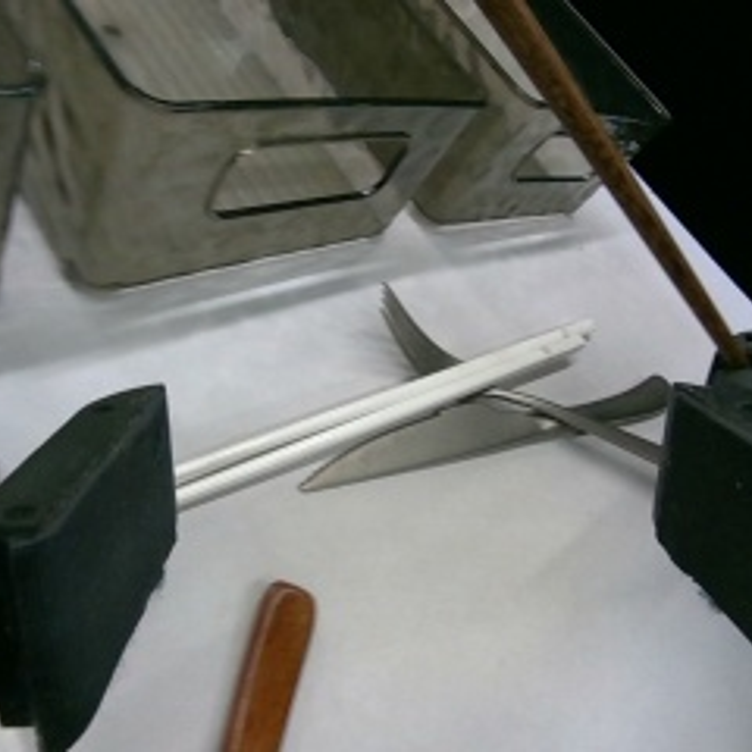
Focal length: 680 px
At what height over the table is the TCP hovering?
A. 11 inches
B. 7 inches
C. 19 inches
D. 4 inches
D
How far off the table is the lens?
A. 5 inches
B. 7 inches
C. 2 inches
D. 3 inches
B
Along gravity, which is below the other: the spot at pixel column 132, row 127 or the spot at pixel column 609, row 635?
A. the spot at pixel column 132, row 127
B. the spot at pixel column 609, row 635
B
